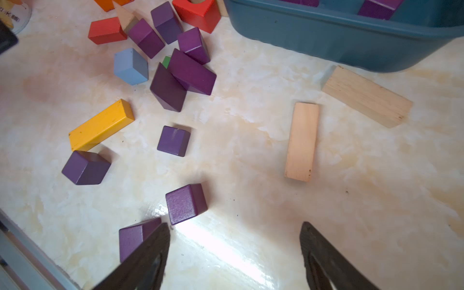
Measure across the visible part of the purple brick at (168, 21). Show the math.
Actual size ≈ 3.1 cm
Edges: (156, 29), (177, 17)
Size in pixels = √((177 - 156)² + (29 - 17)²) = 24 px
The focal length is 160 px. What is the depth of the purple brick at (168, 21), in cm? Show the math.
Distance = focal length · actual size / size in pixels = 160 · 3.1 / 24 = 20.7 cm
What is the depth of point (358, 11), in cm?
19.3
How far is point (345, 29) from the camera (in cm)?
13.9
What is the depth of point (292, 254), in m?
0.158
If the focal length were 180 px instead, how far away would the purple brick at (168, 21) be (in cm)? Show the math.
Distance = focal length · actual size / size in pixels = 180 · 3.1 / 24 = 23.2 cm
